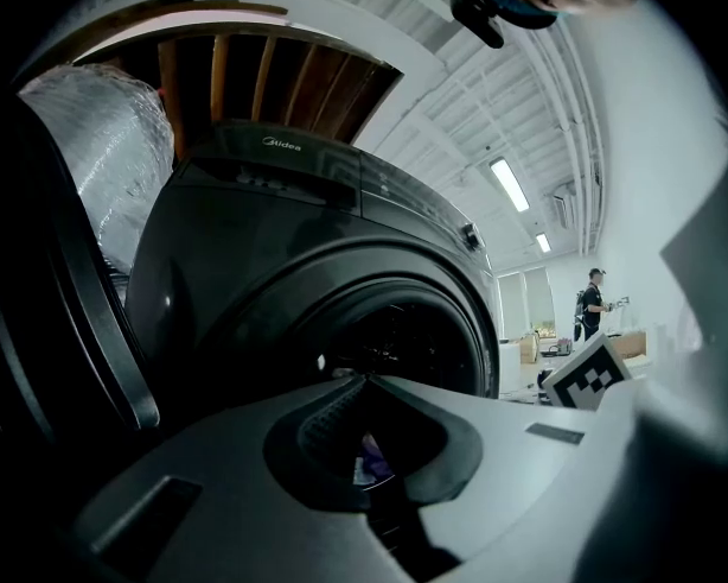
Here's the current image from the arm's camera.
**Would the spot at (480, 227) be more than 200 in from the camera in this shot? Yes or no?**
No

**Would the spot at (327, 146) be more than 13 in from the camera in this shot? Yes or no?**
No

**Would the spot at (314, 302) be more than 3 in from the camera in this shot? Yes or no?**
Yes

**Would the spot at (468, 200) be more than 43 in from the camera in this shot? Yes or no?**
Yes

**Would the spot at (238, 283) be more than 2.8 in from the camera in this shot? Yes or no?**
Yes

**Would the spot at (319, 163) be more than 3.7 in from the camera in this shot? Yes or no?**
Yes

